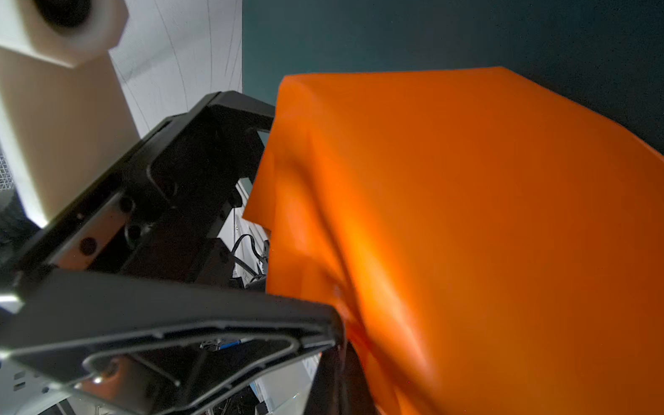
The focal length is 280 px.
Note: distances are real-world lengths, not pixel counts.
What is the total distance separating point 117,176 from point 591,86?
0.213 metres

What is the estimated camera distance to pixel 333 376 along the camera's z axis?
73 mm

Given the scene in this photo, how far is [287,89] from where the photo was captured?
0.270 ft

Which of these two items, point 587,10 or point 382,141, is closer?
point 382,141

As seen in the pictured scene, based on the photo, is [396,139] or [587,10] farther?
[587,10]

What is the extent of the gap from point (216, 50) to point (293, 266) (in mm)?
569

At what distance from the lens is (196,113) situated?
14.0 centimetres

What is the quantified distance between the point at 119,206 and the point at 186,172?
30mm

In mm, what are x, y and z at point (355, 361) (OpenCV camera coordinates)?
(6, 38, 75)

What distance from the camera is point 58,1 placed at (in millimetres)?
75

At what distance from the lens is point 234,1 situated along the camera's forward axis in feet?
1.661

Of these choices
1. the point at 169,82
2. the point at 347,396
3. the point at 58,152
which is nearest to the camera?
the point at 347,396

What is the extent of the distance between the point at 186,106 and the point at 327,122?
0.589m

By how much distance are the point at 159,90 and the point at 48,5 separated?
1.757ft

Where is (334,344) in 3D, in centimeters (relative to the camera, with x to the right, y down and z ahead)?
(0.1, 3.4, 7.8)

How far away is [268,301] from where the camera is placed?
0.258ft

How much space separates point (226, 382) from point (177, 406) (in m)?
0.020

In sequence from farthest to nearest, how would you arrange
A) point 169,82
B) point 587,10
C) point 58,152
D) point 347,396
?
point 169,82, point 587,10, point 58,152, point 347,396

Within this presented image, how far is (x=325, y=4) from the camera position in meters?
0.286

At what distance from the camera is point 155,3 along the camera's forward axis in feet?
1.501

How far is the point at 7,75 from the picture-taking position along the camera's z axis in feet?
0.270

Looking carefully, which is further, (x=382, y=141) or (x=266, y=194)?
(x=266, y=194)

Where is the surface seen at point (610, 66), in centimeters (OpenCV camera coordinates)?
(12.6, -6.0, 12.3)
